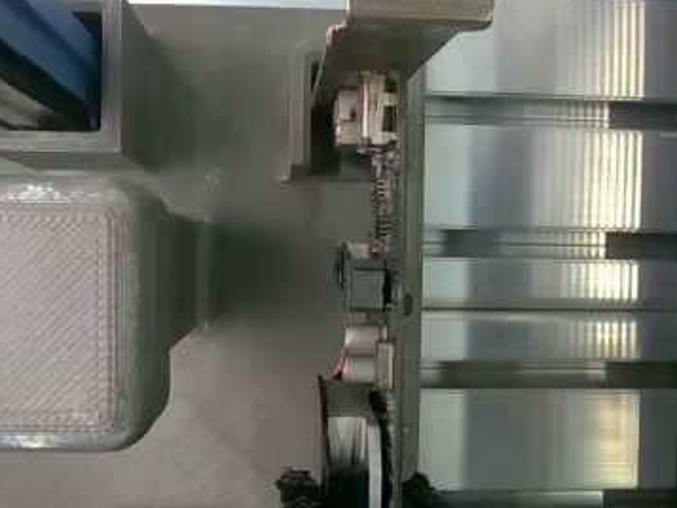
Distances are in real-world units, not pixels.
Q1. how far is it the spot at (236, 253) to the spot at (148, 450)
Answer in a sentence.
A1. Between the spot at (236, 253) and the spot at (148, 450), the distance is 6.3 centimeters.

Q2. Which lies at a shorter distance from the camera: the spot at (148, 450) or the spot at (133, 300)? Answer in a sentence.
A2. Between the spot at (148, 450) and the spot at (133, 300), the lens is nearest to the spot at (133, 300).

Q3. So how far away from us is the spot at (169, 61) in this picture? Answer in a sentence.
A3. The camera's distance to the spot at (169, 61) comes out to 21.3 centimeters.

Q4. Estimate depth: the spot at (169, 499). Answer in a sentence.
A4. The spot at (169, 499) has a depth from the camera of 21.5 centimeters.

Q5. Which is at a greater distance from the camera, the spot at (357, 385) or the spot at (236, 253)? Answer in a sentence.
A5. Depth comparison of the spot at (357, 385) and the spot at (236, 253): the farther is the spot at (236, 253).

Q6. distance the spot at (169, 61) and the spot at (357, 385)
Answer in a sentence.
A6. The segment joining the spot at (169, 61) and the spot at (357, 385) has a length of 11.6 centimeters.

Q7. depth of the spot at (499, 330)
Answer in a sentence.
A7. The camera sees the spot at (499, 330) at a depth of 22.7 centimeters.

